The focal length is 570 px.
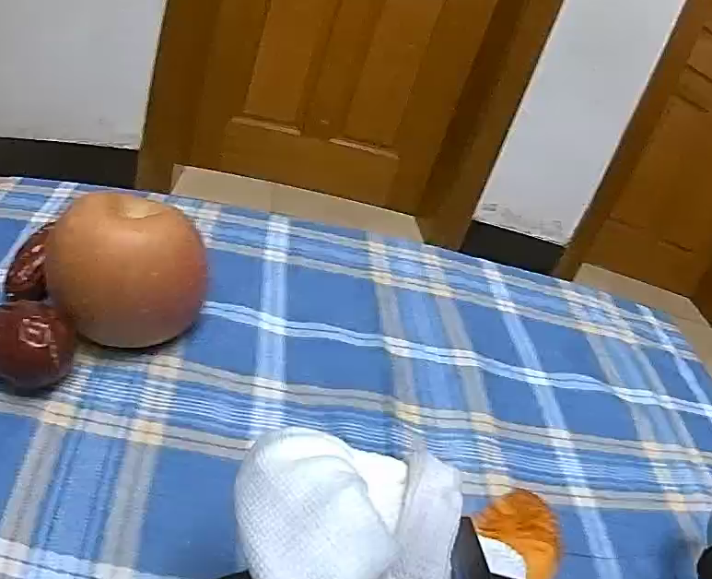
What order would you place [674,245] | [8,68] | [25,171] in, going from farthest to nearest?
[674,245] → [25,171] → [8,68]

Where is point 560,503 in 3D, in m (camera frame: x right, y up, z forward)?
(0.094, -0.096, 0.233)

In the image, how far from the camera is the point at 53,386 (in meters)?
0.211

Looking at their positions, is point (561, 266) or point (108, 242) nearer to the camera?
point (108, 242)

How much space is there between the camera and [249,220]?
0.370 meters

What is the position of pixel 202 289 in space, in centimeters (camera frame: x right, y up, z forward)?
(-6.9, 0.1, 24.9)

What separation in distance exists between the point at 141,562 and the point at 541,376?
23.9 cm

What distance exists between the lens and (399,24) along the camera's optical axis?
156.0 cm

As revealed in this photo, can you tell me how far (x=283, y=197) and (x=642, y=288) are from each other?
1.431 metres

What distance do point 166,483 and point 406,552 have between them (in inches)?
4.90

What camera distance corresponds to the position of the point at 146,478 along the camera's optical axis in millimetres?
190

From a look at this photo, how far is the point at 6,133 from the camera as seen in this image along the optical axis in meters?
1.385

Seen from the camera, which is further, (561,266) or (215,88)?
(561,266)

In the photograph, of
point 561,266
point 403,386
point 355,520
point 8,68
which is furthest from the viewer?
point 561,266

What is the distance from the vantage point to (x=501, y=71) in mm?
1466

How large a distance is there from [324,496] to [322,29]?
66.03 inches

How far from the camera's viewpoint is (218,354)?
255mm

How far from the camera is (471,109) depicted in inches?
63.40

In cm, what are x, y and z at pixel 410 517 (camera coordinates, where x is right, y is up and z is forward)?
(1.0, -4.3, 10.1)

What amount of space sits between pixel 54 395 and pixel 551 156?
63.69 inches

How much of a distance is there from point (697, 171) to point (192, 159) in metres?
1.815

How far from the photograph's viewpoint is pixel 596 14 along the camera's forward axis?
1.343 m

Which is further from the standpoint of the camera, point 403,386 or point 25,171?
point 25,171
